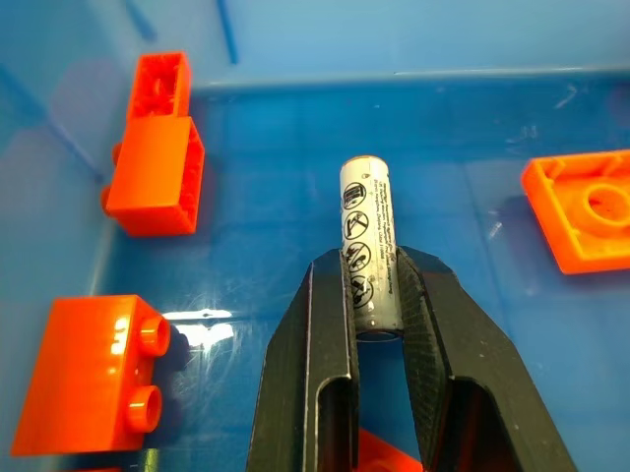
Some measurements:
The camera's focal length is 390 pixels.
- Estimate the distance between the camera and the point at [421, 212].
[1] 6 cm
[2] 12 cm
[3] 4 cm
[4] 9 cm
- 2
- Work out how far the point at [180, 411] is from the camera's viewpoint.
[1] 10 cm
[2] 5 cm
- 1
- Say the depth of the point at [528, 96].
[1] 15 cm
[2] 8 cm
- 1
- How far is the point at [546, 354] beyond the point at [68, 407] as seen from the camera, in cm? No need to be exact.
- 2 cm
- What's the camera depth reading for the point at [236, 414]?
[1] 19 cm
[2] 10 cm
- 2
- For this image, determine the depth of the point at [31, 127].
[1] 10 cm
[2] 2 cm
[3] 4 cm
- 1
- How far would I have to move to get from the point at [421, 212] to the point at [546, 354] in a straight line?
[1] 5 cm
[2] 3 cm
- 1
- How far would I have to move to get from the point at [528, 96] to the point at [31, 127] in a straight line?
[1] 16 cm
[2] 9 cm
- 1
